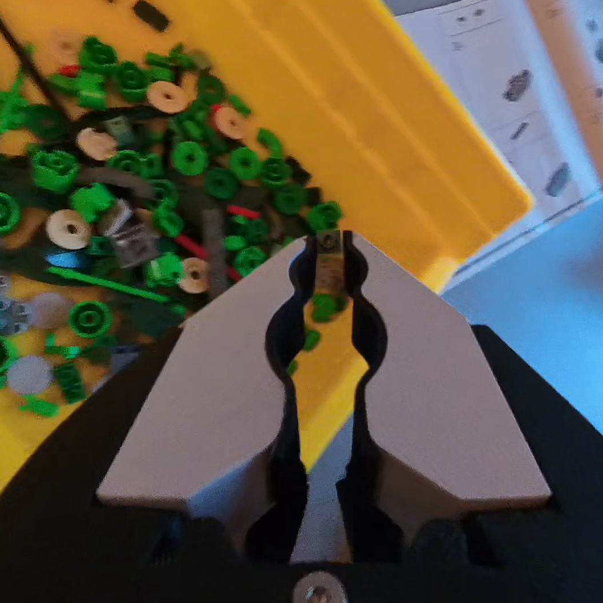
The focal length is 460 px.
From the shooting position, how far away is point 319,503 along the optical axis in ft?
0.803

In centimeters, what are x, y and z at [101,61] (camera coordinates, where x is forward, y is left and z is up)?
(21.4, 9.1, 11.2)

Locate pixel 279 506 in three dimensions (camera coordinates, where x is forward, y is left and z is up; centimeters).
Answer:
(23.4, 0.9, -10.0)

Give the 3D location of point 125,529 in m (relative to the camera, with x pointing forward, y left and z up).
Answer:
(0.064, 0.023, -0.030)

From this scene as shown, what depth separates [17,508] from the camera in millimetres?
68

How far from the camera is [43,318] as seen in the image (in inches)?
8.00

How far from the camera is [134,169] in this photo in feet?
0.698

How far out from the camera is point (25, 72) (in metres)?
0.206

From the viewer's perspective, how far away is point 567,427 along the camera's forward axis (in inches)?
2.82

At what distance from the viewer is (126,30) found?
9.00 inches

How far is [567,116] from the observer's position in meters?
0.339

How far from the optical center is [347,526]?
0.249 metres
